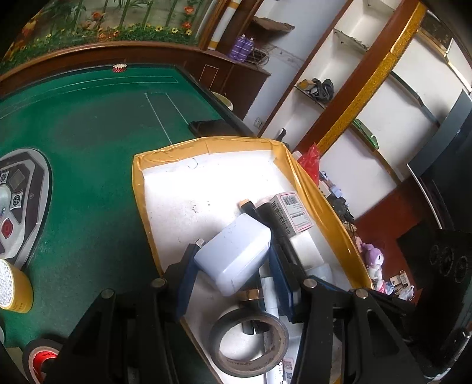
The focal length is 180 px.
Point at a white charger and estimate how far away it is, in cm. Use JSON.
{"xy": [235, 253], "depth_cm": 10.4}
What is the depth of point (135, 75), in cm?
29.3
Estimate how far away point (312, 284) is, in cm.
7.6
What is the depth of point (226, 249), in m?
0.11
